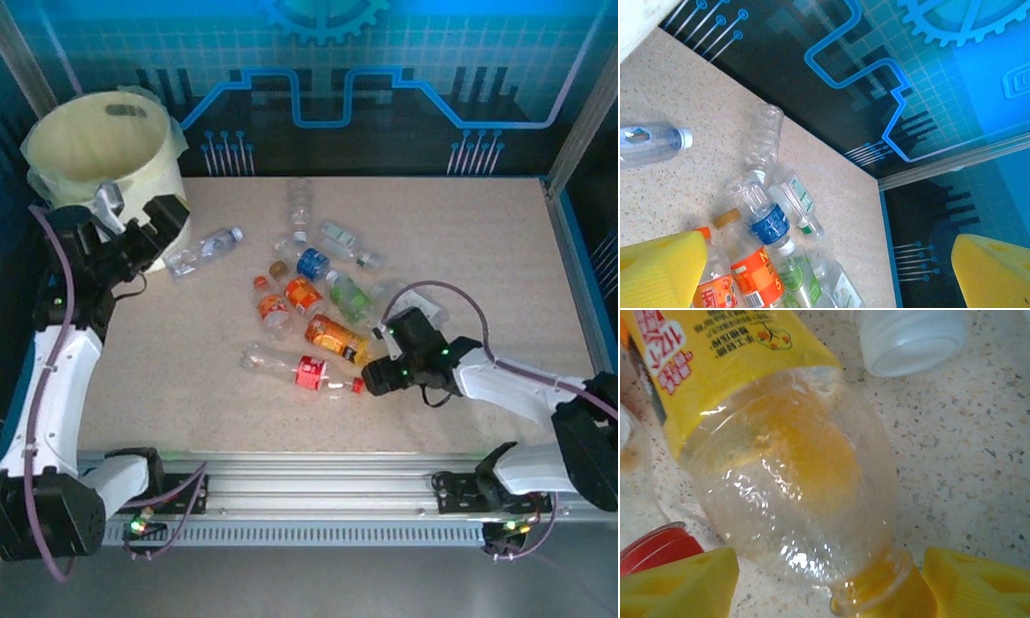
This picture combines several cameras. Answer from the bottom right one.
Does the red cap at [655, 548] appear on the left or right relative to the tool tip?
left

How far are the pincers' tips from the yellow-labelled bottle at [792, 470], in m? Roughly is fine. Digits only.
0.04

